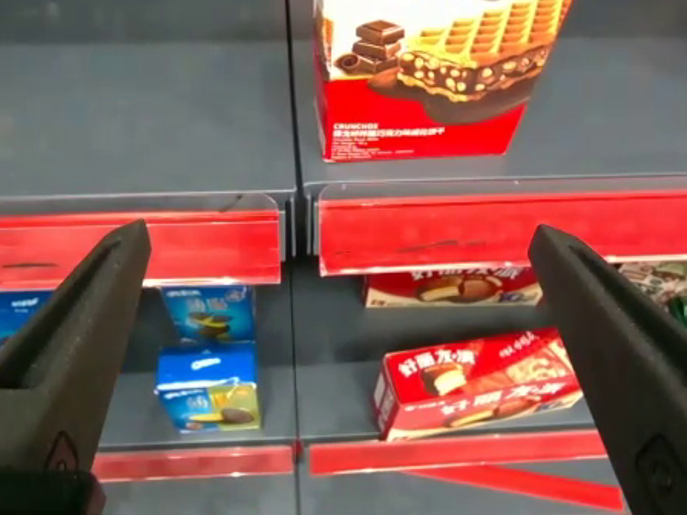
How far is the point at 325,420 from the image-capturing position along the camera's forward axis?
574 mm

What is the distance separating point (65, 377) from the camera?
0.245 ft

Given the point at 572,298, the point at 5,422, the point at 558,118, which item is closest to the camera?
the point at 5,422

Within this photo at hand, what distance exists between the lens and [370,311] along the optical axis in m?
0.66

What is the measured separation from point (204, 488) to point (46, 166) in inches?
18.04

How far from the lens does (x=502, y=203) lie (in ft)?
0.81

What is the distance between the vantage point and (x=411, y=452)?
0.58m

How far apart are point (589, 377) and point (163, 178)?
0.20 meters

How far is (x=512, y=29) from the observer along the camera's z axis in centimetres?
20.5

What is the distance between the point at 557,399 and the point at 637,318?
513 mm

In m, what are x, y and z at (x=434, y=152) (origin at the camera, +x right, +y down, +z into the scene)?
(0.044, -0.052, 0.252)

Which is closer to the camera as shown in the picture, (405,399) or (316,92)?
(316,92)

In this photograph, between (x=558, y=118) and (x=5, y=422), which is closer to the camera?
(x=5, y=422)

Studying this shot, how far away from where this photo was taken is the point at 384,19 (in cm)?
19.4

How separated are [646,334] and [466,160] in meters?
0.17

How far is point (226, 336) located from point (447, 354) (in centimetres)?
25.1

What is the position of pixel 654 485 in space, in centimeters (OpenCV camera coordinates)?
(4.9, 3.6, 8.3)

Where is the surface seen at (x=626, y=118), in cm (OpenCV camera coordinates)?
(15.2, -7.5, 28.0)

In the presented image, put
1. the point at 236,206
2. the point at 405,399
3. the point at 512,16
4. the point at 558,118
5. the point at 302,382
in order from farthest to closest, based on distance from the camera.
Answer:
1. the point at 302,382
2. the point at 405,399
3. the point at 558,118
4. the point at 236,206
5. the point at 512,16

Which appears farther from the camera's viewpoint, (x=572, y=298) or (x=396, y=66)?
(x=396, y=66)

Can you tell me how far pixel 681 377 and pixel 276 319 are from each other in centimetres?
57.9

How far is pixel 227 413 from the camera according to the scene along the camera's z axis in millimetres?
516

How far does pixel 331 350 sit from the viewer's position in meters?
0.62
